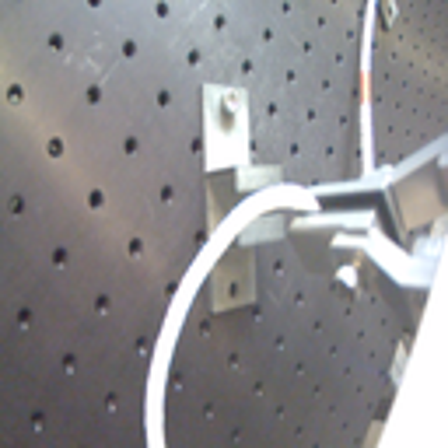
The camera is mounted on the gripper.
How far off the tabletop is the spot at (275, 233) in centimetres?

2.7 cm

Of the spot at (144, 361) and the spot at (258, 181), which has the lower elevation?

the spot at (144, 361)

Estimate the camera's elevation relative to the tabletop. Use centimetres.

15.3 cm

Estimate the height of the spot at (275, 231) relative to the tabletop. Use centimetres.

2.7 cm

